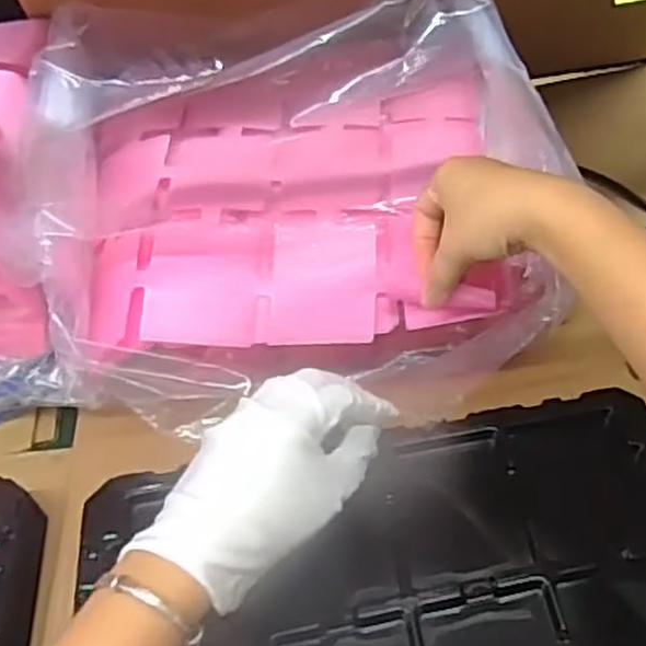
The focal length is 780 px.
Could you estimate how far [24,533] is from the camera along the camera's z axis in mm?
557

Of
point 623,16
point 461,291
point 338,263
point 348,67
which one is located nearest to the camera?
point 461,291

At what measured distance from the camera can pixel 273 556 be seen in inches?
16.00

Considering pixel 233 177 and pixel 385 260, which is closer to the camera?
pixel 385 260

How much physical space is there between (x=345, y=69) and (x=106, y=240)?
0.775ft

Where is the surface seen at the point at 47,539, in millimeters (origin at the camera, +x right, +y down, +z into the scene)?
(-190, 151, 593)

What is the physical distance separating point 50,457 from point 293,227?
10.37 inches

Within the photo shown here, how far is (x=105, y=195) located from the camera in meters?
0.622

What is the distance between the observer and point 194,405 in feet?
1.705

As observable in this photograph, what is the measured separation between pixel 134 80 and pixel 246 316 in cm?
21.4

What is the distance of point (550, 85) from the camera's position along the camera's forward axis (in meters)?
0.864

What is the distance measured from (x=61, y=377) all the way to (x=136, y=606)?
0.281 meters

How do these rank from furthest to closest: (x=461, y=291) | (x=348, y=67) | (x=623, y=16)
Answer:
1. (x=623, y=16)
2. (x=348, y=67)
3. (x=461, y=291)

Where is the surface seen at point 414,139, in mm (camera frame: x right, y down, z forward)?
(74, -147, 609)

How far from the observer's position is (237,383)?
539 mm

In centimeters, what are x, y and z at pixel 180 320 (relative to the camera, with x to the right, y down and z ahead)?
(-9.3, -0.3, 54.0)

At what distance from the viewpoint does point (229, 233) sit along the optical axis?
0.566 metres

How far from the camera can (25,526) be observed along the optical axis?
0.559 metres

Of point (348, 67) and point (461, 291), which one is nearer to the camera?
point (461, 291)

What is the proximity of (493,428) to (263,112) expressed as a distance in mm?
324

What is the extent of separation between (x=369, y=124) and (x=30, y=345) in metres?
0.305

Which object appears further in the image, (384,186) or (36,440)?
(36,440)

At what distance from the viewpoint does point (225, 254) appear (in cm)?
55.9
